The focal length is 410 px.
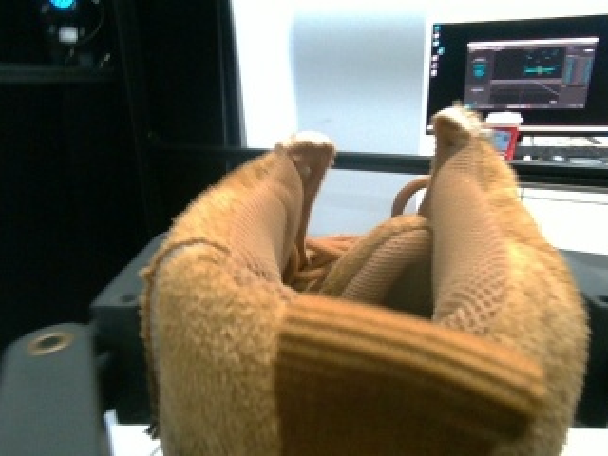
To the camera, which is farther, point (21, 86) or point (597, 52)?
point (597, 52)

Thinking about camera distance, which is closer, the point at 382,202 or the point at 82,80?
the point at 82,80

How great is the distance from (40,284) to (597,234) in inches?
73.03

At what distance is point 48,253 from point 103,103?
483 mm

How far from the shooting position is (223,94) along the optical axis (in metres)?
1.249

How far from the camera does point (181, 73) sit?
1268 millimetres

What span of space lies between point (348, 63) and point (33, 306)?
4.154 ft

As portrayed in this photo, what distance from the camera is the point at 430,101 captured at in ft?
4.604

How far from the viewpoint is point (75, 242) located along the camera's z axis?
1.270 metres

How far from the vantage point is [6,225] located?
1.095 m

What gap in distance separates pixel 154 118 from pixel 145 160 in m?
0.140

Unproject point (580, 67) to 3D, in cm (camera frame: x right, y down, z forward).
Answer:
(85.2, -49.5, 125.2)

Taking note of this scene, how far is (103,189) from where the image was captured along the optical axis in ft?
4.333

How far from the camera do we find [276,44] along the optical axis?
152.6cm

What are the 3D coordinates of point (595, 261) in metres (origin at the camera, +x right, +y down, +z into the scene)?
(0.997, 0.114, 1.391)

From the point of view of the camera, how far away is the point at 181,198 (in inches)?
54.63

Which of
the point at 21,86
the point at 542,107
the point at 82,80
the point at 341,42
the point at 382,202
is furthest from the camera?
the point at 382,202

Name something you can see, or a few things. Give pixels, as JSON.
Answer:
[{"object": "padded collar", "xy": [363, 314]}]
